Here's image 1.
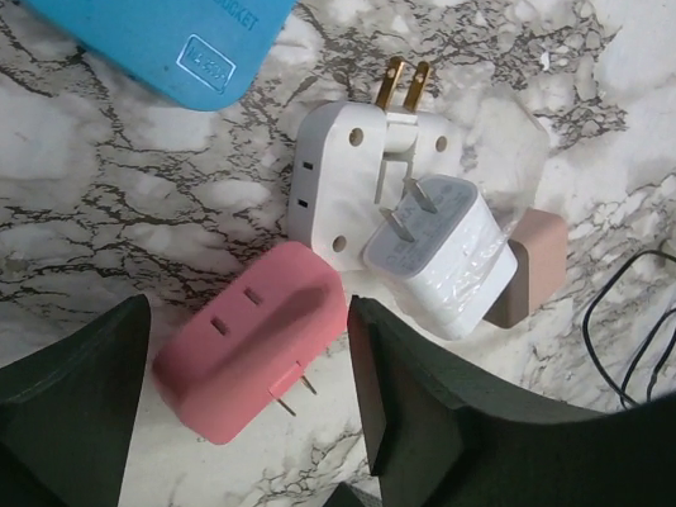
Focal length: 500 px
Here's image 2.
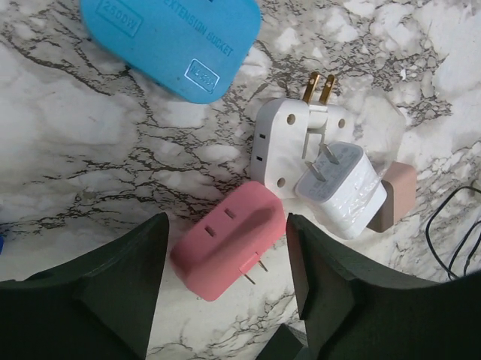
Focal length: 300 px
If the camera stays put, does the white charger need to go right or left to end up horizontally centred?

left

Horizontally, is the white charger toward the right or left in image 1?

right

